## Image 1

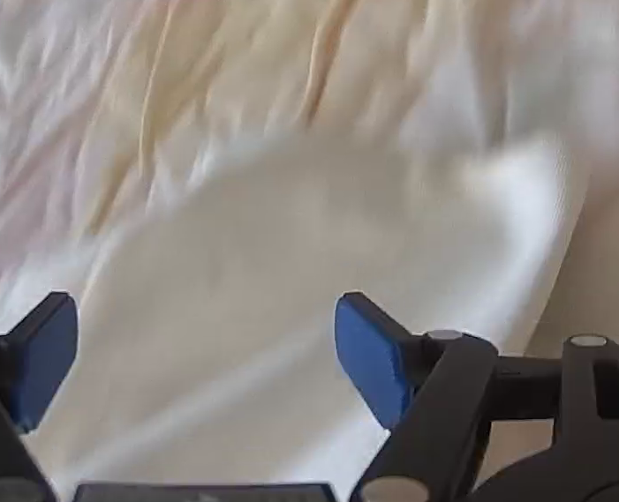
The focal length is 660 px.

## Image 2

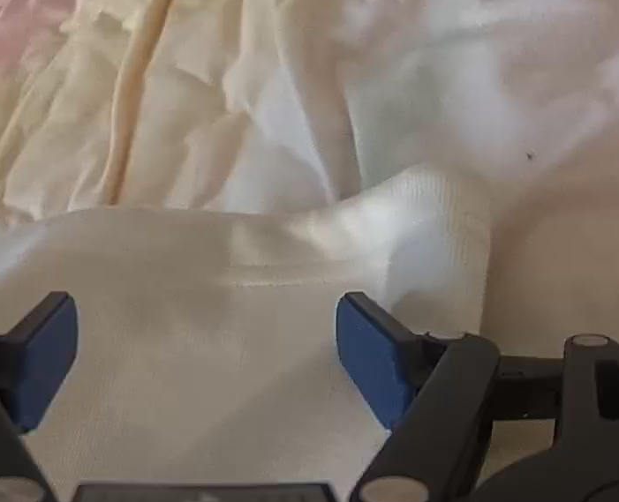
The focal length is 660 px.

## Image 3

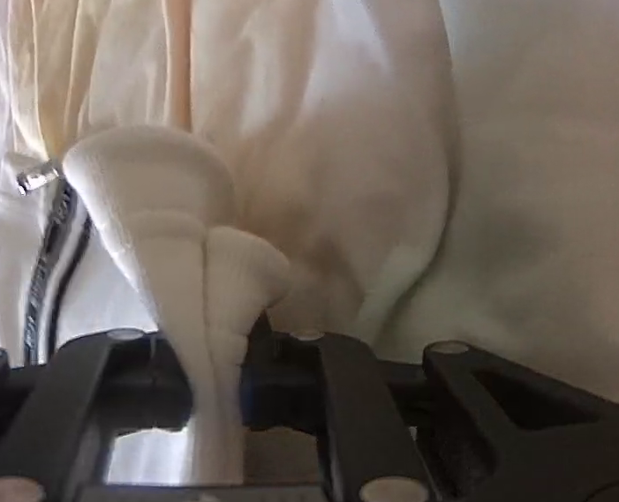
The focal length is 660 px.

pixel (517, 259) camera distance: 125 mm
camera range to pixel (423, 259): 141 mm
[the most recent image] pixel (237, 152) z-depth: 195 mm
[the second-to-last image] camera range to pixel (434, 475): 68 mm
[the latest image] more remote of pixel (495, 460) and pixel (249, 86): Pixel (249, 86)
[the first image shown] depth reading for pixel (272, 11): 414 mm
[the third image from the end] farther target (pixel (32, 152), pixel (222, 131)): Pixel (32, 152)
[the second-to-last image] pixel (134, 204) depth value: 262 mm
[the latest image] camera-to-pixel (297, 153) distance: 175 mm
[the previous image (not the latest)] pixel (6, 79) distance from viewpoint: 366 mm
